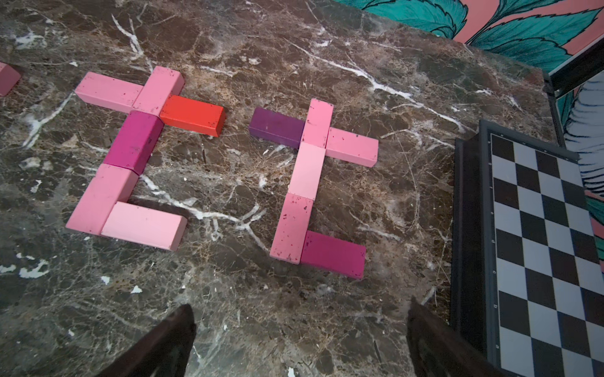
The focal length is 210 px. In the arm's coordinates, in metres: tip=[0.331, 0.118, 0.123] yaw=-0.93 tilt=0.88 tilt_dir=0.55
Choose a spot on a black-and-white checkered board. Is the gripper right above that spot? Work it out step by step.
Black-and-white checkered board: pixel (531, 206)
Where the gripper would land: (286, 302)
Offset right in the image ≈ 0.252 m
Offset up in the image ≈ 0.089 m
Image right, in the arm's axes = (cos(yaw), sin(yaw)) = (cos(-0.93), sin(-0.93)) = (0.598, -0.802)
Image up, in the arm's axes = (-sin(yaw), cos(yaw)) = (0.802, 0.598)
Move = offset right · image right + offset up · image up = 0.252 · (0.598, -0.802) + 0.089 · (0.802, 0.598) = (0.222, -0.149) m
New position = tip + move = (0.331, 0.118) + (0.222, -0.149) = (0.553, -0.031) m
Distance to move = √(0.222² + (-0.149)²) = 0.267 m
Lined up (within 0.02 m)? 0.267 ≥ 0.02, so no
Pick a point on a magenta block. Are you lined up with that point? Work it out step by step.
Magenta block: pixel (129, 155)
Where the gripper would land: (286, 302)
Offset right in the image ≈ -0.160 m
Offset up in the image ≈ 0.120 m
Image right, in the arm's axes = (cos(yaw), sin(yaw)) = (cos(-0.93), sin(-0.93)) = (0.598, -0.802)
Image up, in the arm's axes = (-sin(yaw), cos(yaw)) = (0.802, 0.598)
Move = offset right · image right + offset up · image up = -0.160 · (0.598, -0.802) + 0.120 · (0.802, 0.598) = (0.001, 0.200) m
New position = tip + move = (0.331, 0.118) + (0.001, 0.200) = (0.332, 0.318) m
Distance to move = √(0.001² + 0.200²) = 0.200 m
Lined up (within 0.02 m)? 0.200 ≥ 0.02, so no
